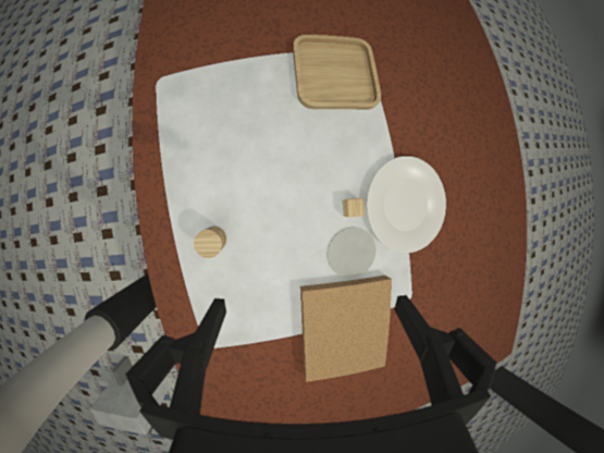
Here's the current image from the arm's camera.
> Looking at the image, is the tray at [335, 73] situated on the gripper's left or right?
Right
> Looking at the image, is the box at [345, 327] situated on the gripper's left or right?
Right
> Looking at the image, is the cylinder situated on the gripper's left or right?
Left
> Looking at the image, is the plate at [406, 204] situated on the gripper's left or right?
Right
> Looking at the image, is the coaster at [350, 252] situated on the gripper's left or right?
Right
